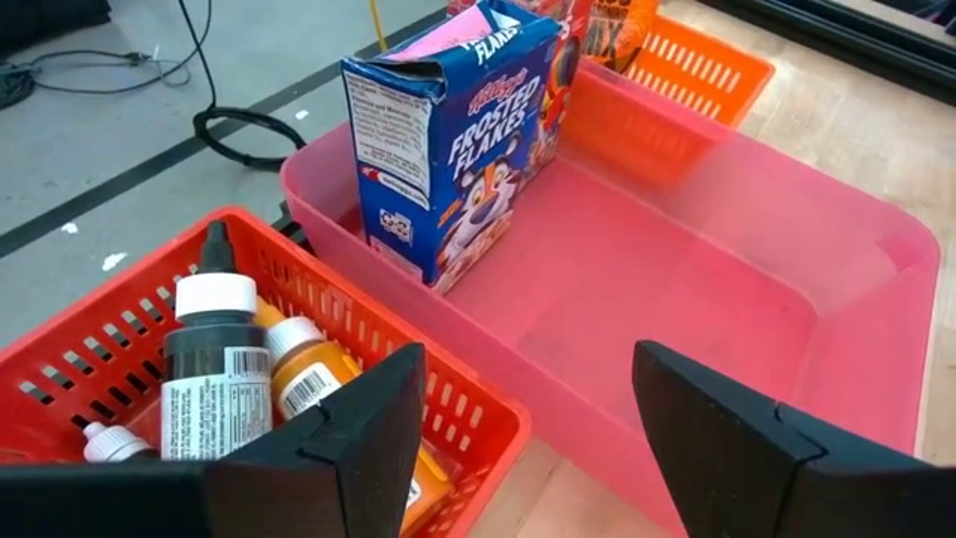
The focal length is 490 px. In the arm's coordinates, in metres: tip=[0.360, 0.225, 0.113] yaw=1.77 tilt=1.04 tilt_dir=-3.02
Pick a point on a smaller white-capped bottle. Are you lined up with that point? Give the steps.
Smaller white-capped bottle: at (114, 446)
Spot straight below the gripper: (489, 453)
Gap right in the image ≈ -0.134 m
Gap up in the image ≈ 0.008 m
Image right, in the arm's axes = (cos(yaw), sin(yaw)) = (cos(1.77), sin(1.77)) = (-0.198, 0.980)
Image up, in the arm's axes = (-sin(yaw), cos(yaw)) = (-0.980, -0.198)
Move = gap right × image right + gap up × image up = -0.134 × (-0.198, 0.980) + 0.008 × (-0.980, -0.198) = (0.019, -0.133) m
Goal = tip + move = (0.360, 0.225) + (0.019, -0.133) = (0.379, 0.092) m
Length of the move = √(0.019² + (-0.133)²) = 0.134 m
Lined up (within 0.02 m)? 0.134 ≥ 0.02, so no
